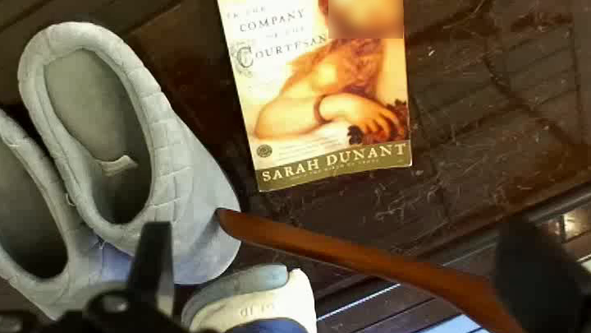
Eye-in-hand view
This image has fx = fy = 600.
**Question:** What's the extra depth of the point at (509, 33) beyond the point at (590, 280)? Tell me briefly.
**Answer:** By about 28.1 cm.

**Question:** What's the depth of the point at (547, 7) in this frame? Answer in a sentence.
**Answer:** It's 41.5 cm away.

**Question:** depth of the point at (213, 30)
Tell me briefly.
**Answer:** 37.5 cm.

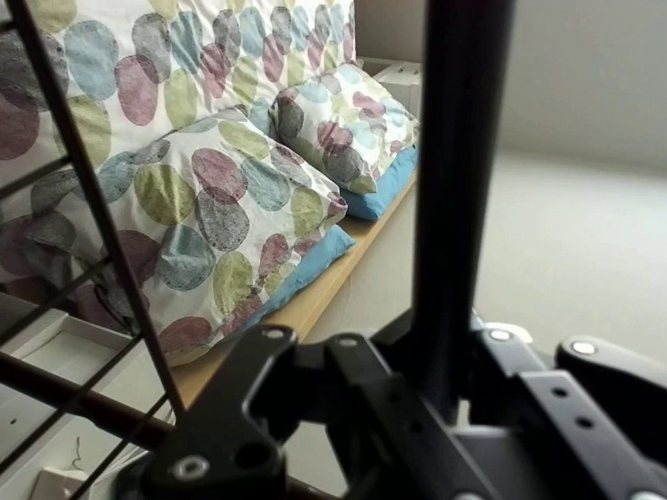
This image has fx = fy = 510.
**Question:** What's the extra depth of the point at (286, 104) beyond the point at (194, 21)? Tell me briefly.
**Answer:** By about 41.2 cm.

**Question:** What's the depth of the point at (135, 77) in this frame? Answer in a sentence.
**Answer:** It's 105.1 cm away.

**Question:** depth of the point at (520, 357)
Tell me briefly.
**Answer:** 11.6 cm.

